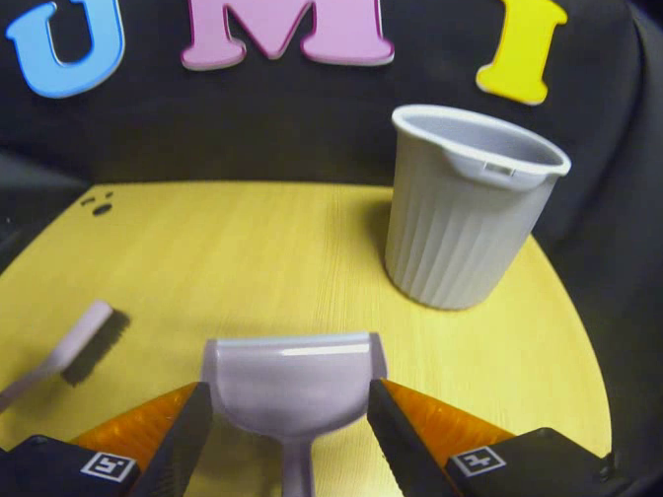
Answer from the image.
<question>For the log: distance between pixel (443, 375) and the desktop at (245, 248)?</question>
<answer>37.0 centimeters</answer>
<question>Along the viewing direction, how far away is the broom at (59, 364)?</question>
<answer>22.5 centimeters</answer>
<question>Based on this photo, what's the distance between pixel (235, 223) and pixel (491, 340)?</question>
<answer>48.0 centimeters</answer>
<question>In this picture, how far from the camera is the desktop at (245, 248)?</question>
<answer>50.5 centimeters</answer>
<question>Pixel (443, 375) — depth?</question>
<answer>33.7 centimeters</answer>
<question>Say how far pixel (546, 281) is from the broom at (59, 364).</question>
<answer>74.4 centimeters</answer>
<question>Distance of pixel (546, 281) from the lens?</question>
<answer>48.6 centimeters</answer>
